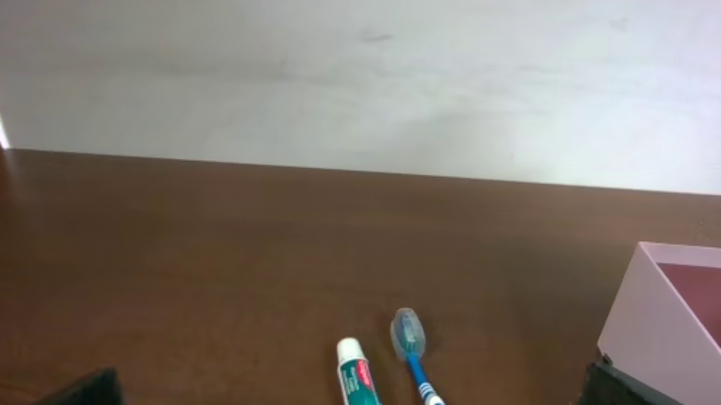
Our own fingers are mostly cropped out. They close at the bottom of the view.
Robot self-check: advance 4.9 inches in gripper direction; still short of the white cap at x=349, y=352?
yes
Still short of the toothbrush at x=407, y=334 after the jaws advance 4 inches straight ahead?
yes
